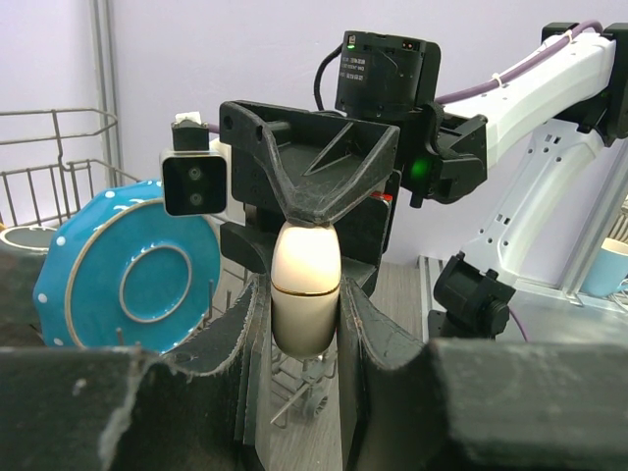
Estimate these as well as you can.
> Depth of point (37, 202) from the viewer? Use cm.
Somewhere near 71.4 cm.
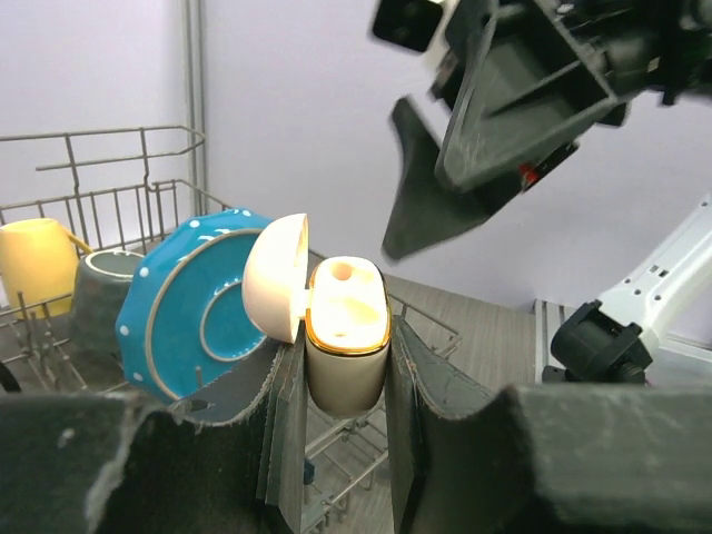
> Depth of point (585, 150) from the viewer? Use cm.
Somewhere near 67.3 cm.
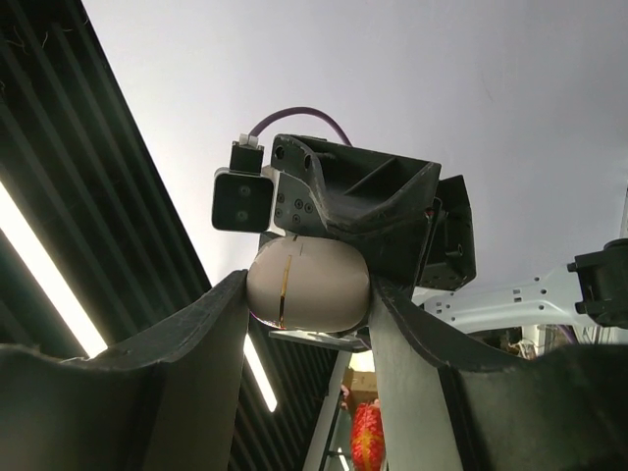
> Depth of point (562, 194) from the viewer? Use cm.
Somewhere near 66.9 cm.
